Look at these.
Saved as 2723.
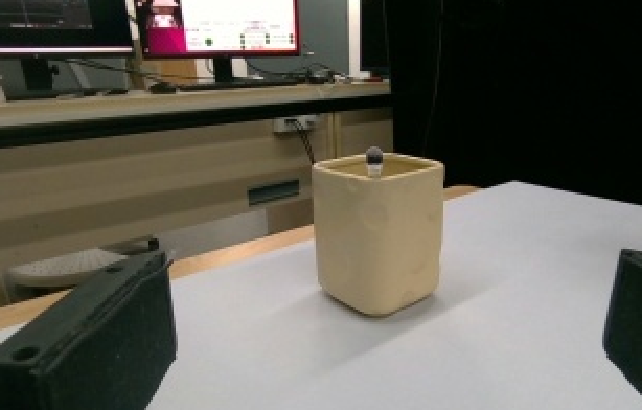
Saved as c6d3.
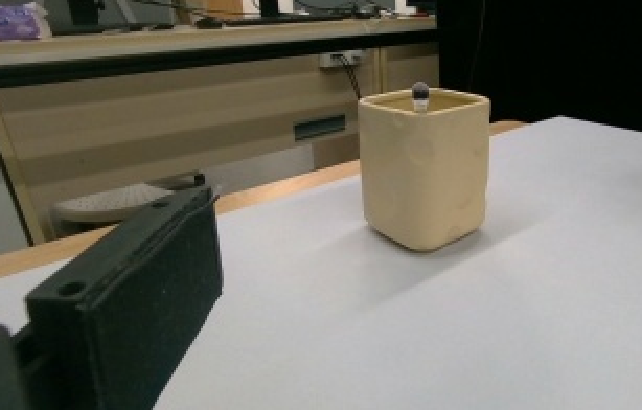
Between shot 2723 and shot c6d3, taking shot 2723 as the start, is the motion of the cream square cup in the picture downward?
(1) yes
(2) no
(2)
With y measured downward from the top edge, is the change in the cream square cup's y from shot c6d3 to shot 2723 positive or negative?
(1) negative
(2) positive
(2)
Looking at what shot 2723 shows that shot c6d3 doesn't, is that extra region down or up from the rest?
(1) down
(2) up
(2)
